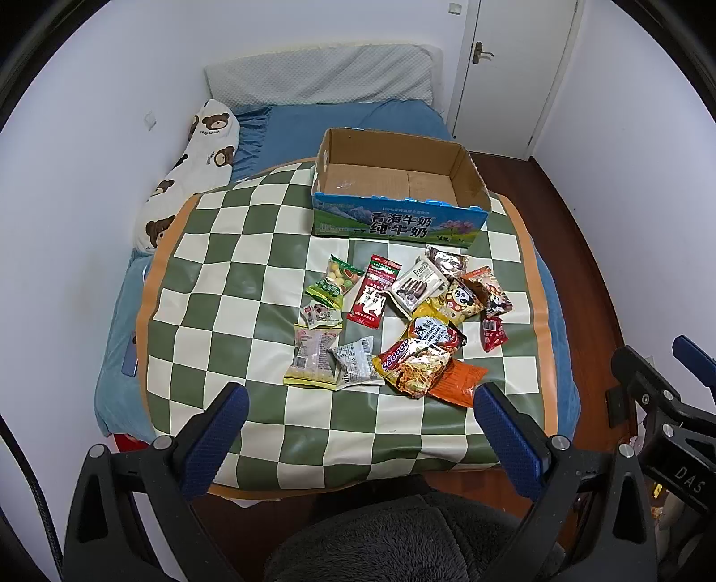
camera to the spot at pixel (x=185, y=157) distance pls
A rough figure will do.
Approximately 106 cm

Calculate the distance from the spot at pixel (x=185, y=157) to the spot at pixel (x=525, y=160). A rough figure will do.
Approximately 253 cm

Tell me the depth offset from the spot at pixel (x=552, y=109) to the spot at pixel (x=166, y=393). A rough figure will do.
Approximately -93 cm

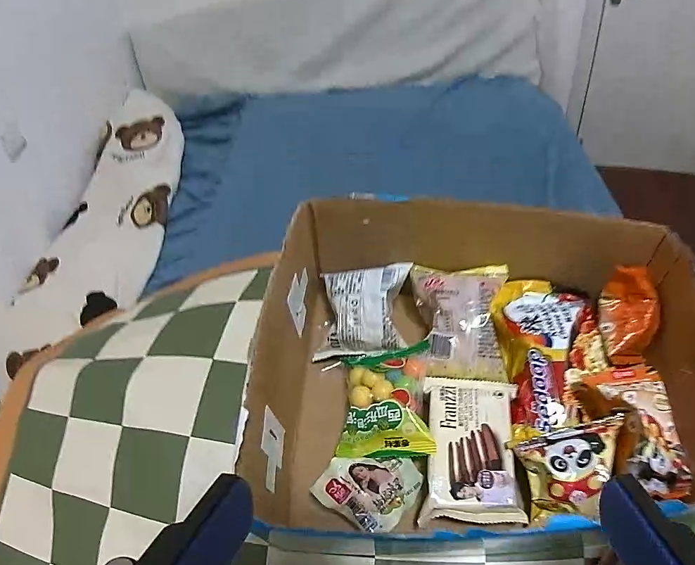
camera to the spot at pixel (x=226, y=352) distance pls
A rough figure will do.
Approximately 36 cm

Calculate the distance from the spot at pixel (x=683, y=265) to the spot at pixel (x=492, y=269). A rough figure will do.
Approximately 17 cm

